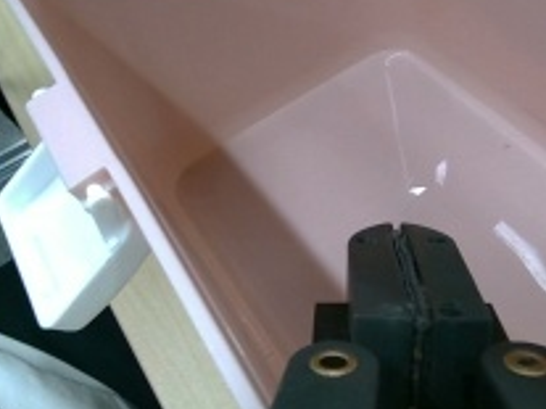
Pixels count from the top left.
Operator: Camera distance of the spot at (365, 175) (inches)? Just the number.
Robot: 10.1
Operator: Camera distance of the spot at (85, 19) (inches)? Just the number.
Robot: 8.5
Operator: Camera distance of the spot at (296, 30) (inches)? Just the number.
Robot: 10.5
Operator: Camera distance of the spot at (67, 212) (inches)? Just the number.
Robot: 5.5
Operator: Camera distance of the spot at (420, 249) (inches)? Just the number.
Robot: 3.8
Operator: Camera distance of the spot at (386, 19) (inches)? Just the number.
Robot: 11.1
